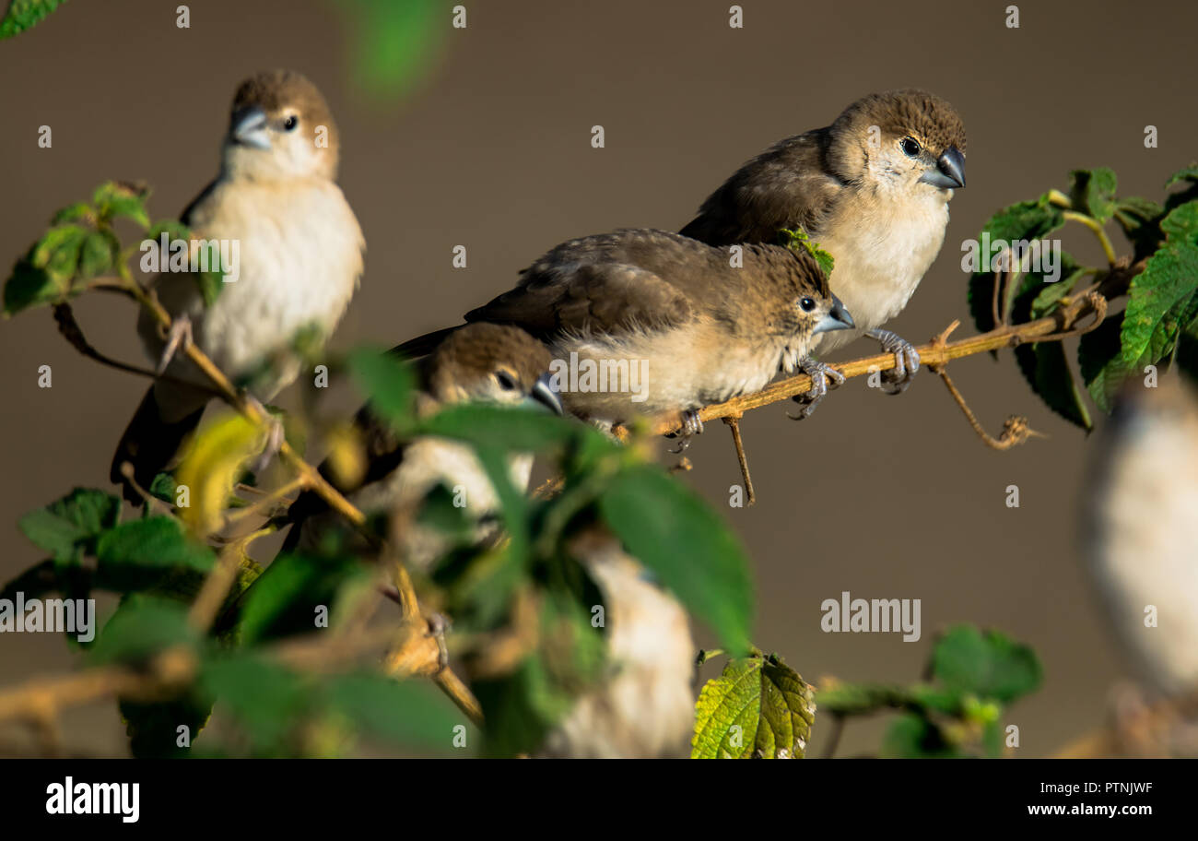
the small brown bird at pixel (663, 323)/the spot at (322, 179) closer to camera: The spot at (322, 179).
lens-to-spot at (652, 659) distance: 20.2 cm.
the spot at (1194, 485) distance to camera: 21.0 cm.
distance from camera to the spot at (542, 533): 17.0 cm.
